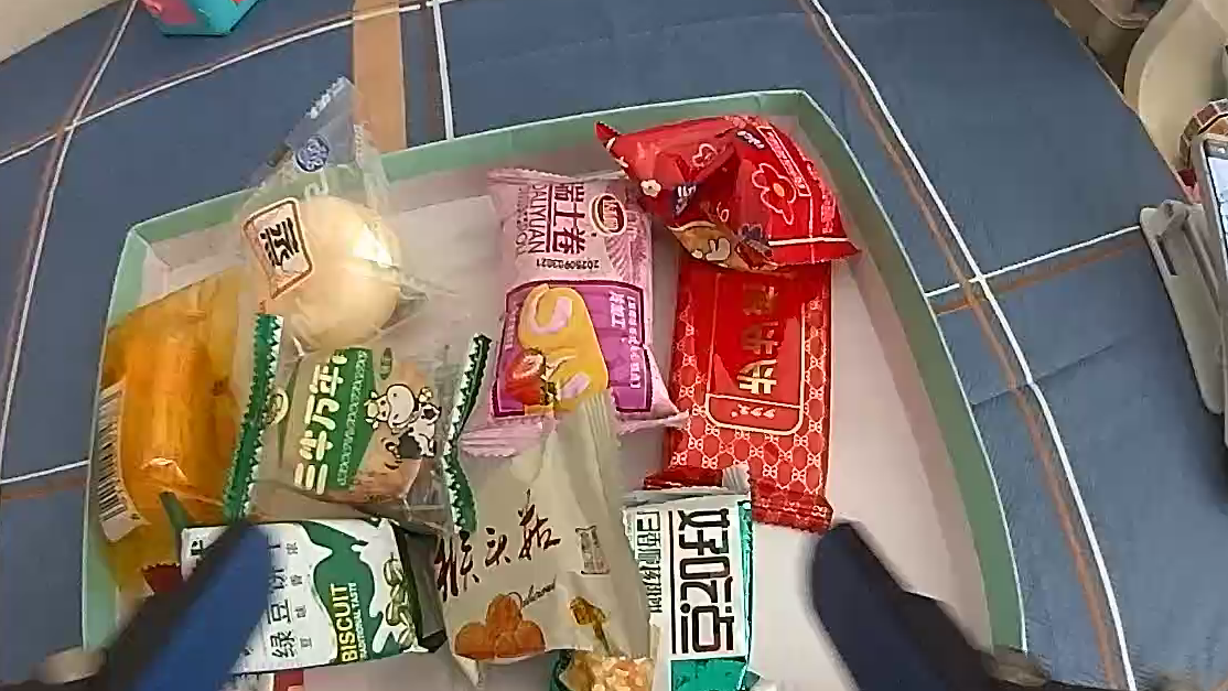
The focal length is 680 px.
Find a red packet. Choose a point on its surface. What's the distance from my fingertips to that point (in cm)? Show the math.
Where the fingertips would meet: at (540, 515), depth ≈ 12.9 cm
Red packet: at (740, 195), depth ≈ 19.5 cm
Forward = object depth - fingertip depth = 19.5 - 12.9 = 6.6 cm
Right of the fingertips ≈ 6.0 cm
Down from the fingertips ≈ -7.6 cm
Straight-line distance = √(forward² + right² + down²) = √(6.6² + 6.0² + (-7.6)²) = 11.7 cm
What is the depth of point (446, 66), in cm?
31.5
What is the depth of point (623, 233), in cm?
21.9
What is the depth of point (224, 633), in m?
0.085
